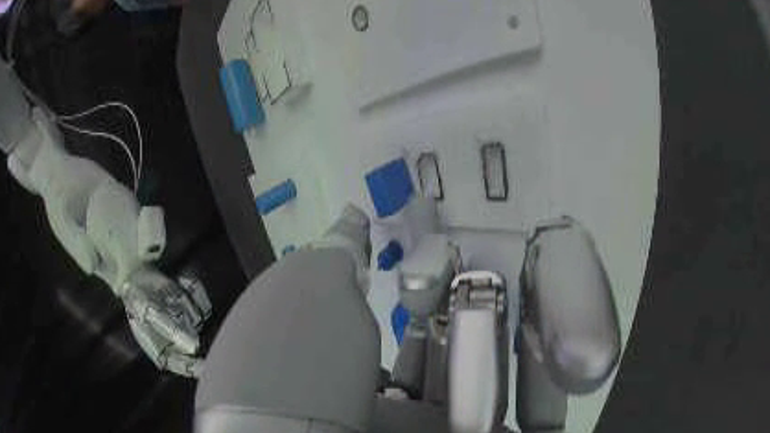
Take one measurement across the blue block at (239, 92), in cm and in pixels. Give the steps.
Physical size ≈ 6.1 cm
Endpoints: (230, 61), (250, 126)
Apparent size = √((250 - 230)² + (126 - 61)²) = 68 px
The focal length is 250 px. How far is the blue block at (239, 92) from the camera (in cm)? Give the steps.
Distance from the camera = focal length × physical size / apparent size = 250 × 6.1 / 68 = 22.4 cm
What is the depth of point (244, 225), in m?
0.426
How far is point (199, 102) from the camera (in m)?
0.371
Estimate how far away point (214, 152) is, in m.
0.401
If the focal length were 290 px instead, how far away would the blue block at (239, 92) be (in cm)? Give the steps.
Distance from the camera = focal length × physical size / apparent size = 290 × 6.1 / 68 = 26.0 cm
